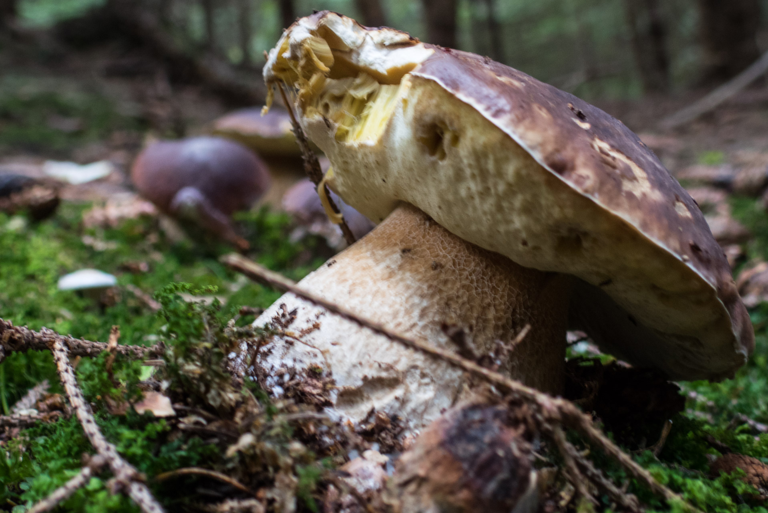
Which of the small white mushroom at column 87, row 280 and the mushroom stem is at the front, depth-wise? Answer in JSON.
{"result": "mushroom stem"}
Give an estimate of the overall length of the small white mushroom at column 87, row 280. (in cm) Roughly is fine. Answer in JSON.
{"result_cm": 2}
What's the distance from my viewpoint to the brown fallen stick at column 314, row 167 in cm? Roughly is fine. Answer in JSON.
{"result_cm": 18}
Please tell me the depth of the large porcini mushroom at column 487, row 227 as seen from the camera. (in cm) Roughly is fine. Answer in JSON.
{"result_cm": 14}
